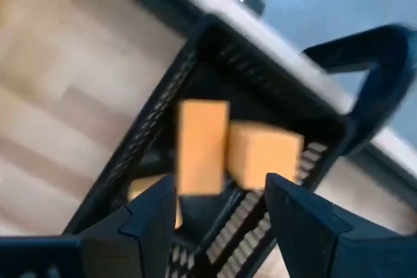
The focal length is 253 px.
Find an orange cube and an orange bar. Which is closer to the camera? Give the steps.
Orange cube: pixel (264, 156), depth ≈ 14.0 cm
Orange bar: pixel (203, 147), depth ≈ 16.2 cm
Depths: 14.0 < 16.2
Answer: orange cube
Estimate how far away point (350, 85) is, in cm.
19.4
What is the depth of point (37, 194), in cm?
18.2
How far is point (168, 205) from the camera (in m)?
0.085
